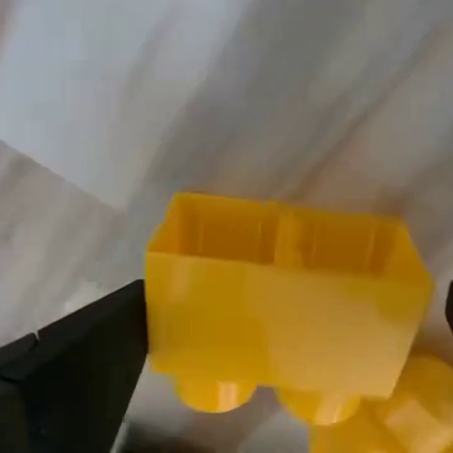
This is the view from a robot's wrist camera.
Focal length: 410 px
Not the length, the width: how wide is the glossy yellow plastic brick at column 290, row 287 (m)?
0.060 m
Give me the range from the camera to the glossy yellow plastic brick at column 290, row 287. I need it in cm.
8.8 cm
